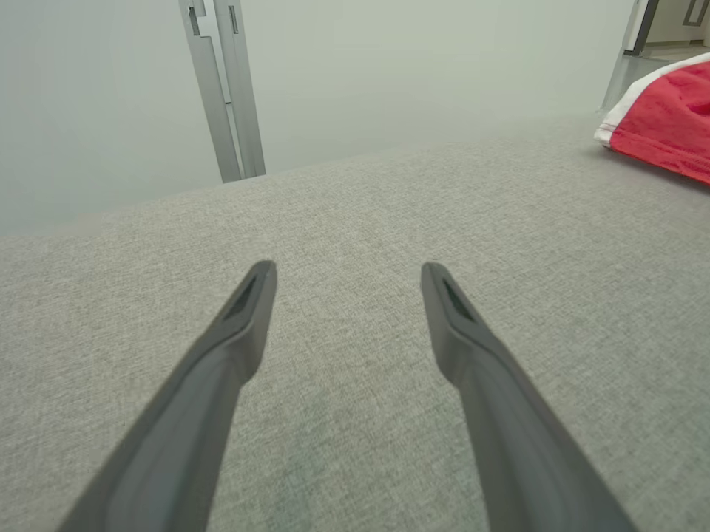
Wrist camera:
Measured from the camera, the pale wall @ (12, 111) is 0.43 m away.
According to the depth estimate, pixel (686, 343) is 0.16 m from the camera.
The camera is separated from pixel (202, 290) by 0.19 m.
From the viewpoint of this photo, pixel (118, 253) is 0.22 m away.
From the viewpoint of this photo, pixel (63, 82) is 0.44 m away.
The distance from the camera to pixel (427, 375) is 0.15 m.
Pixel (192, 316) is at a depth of 0.17 m.
